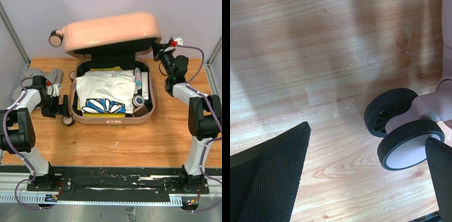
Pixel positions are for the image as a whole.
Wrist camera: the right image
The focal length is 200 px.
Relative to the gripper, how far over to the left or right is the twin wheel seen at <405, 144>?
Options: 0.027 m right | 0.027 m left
0.027 m right
